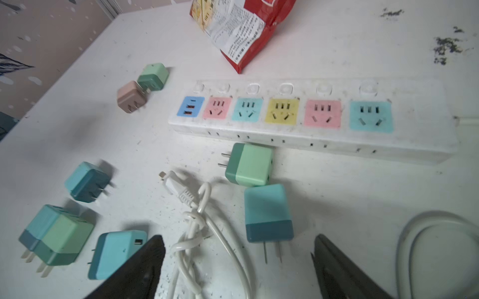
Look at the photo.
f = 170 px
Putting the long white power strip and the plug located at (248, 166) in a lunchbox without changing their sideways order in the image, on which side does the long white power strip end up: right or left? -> Right.
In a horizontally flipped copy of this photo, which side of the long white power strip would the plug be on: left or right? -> Right.
